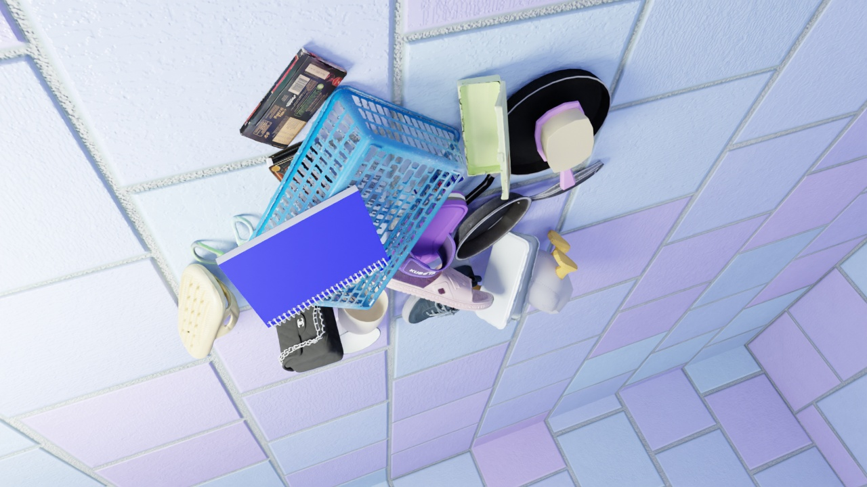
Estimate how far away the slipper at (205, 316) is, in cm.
108.8
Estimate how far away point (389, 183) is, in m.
0.92
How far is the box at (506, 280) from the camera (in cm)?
132.6
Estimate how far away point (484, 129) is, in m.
0.92
